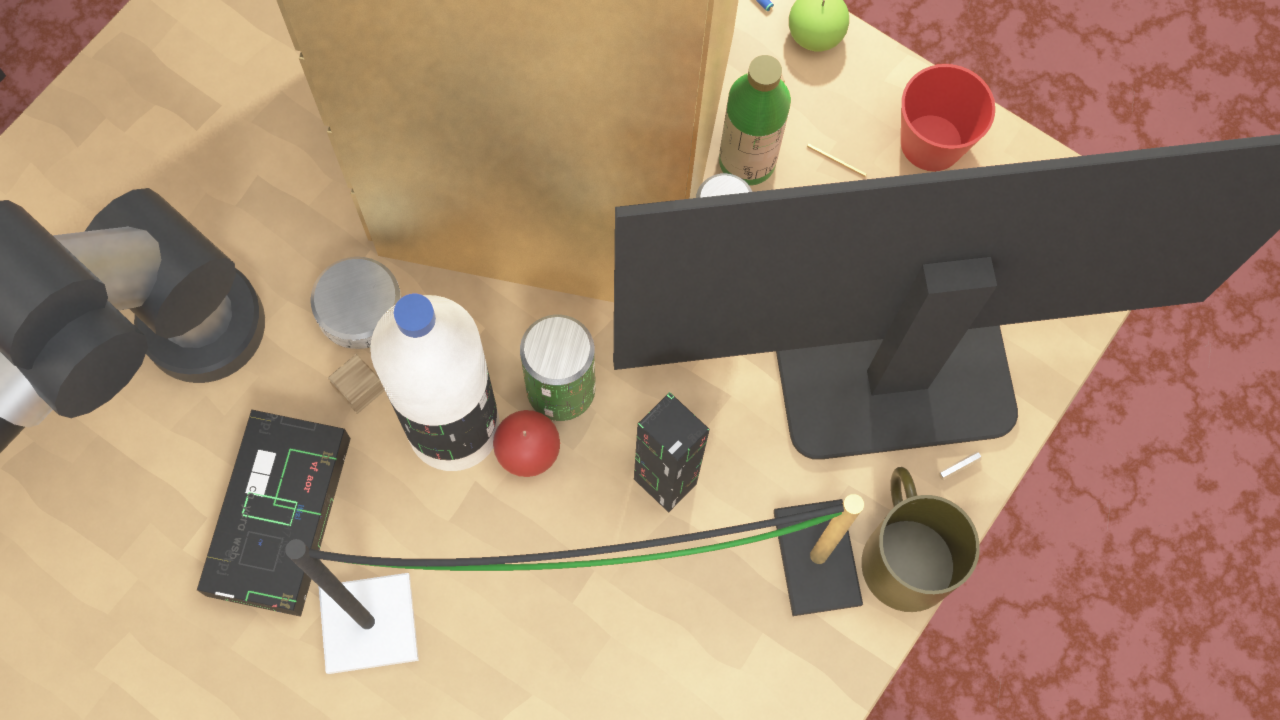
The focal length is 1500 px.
The box at x=669, y=451 appears at a camera distance of 4.0 ft.
By my estimate, the spot at x=814, y=438 is 4.7 ft from the camera.
Along the camera's viewing axis, the spot at x=458, y=158 is 4.0 ft out.
The spot at x=10, y=528 appears at a camera distance of 4.6 ft.
The photo places the mug at x=919, y=549 at a depth of 4.6 ft.
